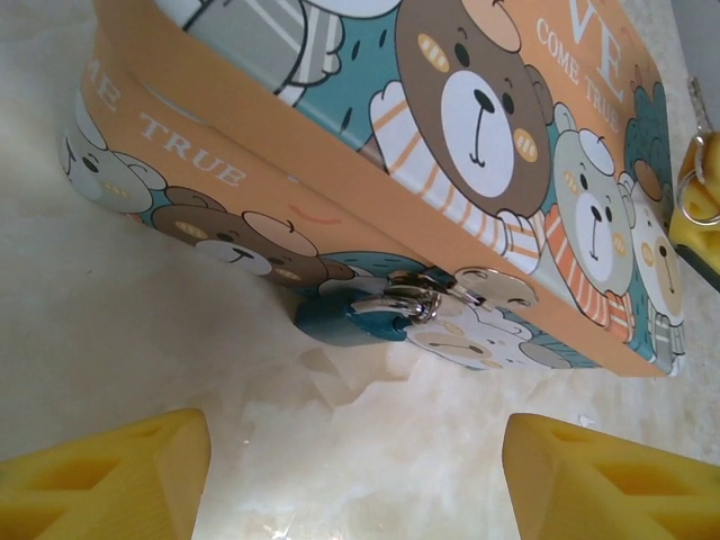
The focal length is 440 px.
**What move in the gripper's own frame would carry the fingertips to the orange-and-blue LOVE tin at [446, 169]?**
right by 1.5 cm, up by 5.5 cm, forward by 0.6 cm

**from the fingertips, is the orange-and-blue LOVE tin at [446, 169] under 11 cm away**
yes

